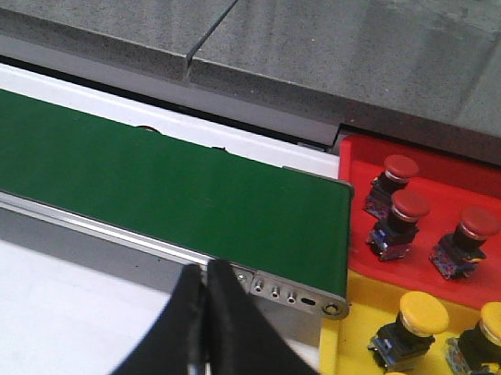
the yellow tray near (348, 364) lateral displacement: Right: 12.3 centimeters.
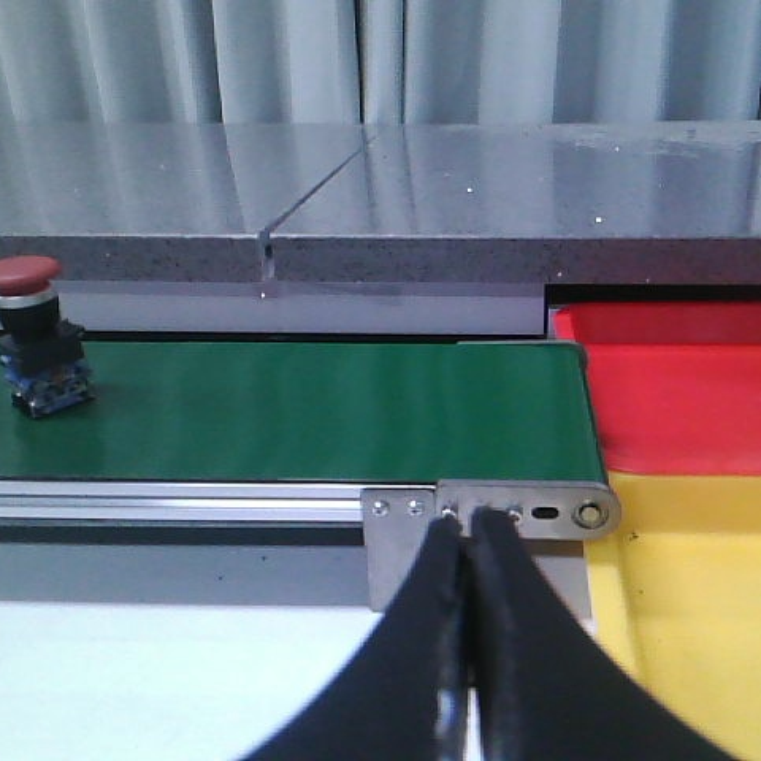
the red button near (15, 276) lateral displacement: Left: 22.2 centimeters.
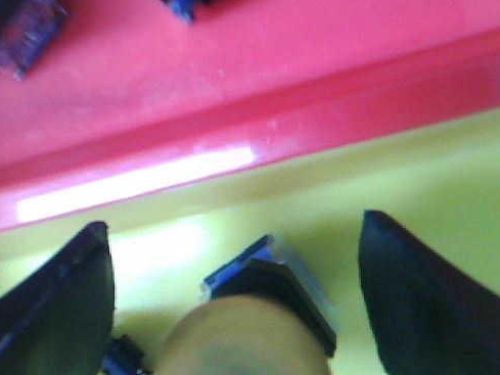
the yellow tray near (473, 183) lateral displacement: Right: 7.6 centimeters.
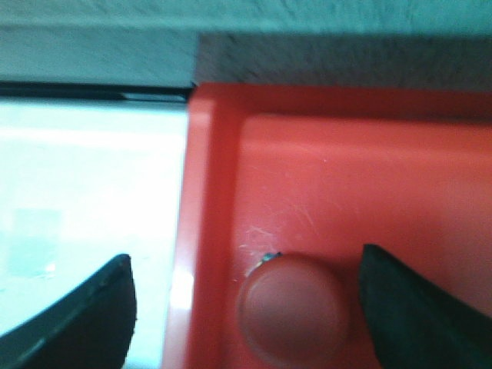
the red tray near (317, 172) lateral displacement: Right: 3.8 centimeters.
